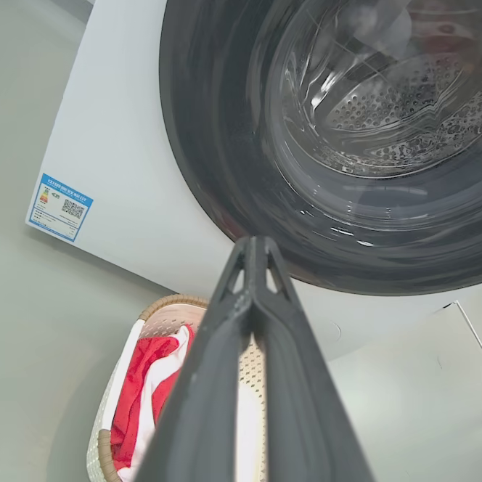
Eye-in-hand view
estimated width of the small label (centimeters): 7
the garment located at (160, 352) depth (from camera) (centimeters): 45
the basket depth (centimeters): 47
